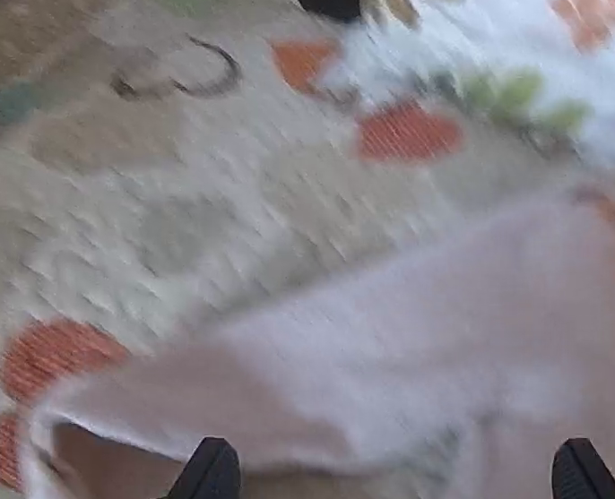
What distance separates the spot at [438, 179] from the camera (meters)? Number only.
0.376

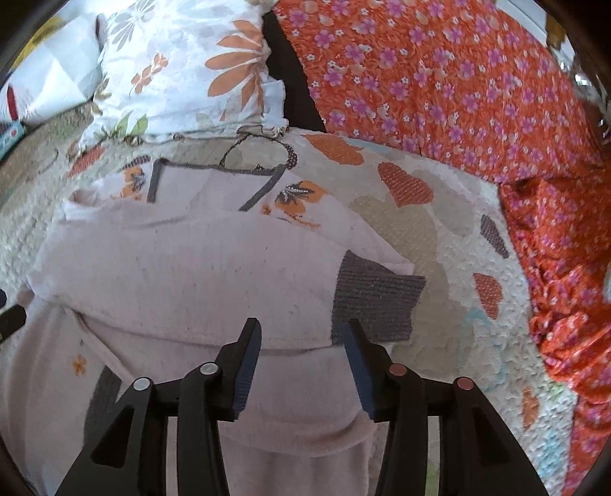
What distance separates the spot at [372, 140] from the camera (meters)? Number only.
0.381

